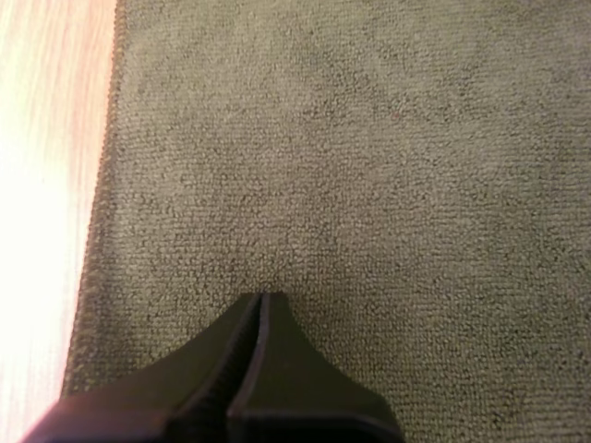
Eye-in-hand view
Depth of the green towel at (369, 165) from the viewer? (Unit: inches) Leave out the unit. 5.1
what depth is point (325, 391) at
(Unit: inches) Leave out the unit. 2.4
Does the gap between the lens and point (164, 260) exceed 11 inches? No.
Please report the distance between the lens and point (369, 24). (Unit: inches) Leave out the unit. 5.3
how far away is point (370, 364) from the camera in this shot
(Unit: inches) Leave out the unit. 5.0
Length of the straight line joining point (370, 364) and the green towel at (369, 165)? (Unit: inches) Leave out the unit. 2.8
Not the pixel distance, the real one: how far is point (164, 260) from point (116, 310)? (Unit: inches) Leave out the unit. 1.0
